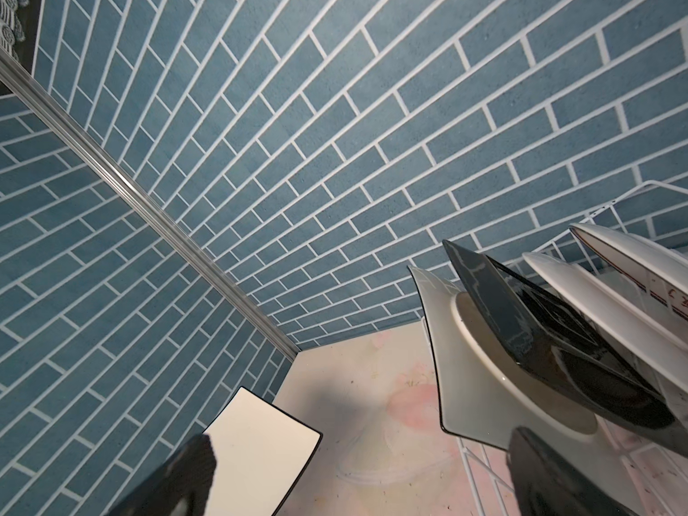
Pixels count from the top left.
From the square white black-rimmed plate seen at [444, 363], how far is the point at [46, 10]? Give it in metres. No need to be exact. 0.85 m
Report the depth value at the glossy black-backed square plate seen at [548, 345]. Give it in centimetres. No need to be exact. 22 cm
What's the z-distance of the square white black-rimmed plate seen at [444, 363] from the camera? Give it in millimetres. 229 mm
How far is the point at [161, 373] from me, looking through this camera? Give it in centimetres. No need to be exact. 69 cm
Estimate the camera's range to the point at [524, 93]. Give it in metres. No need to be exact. 0.39 m
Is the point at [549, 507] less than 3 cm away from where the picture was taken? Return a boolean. False
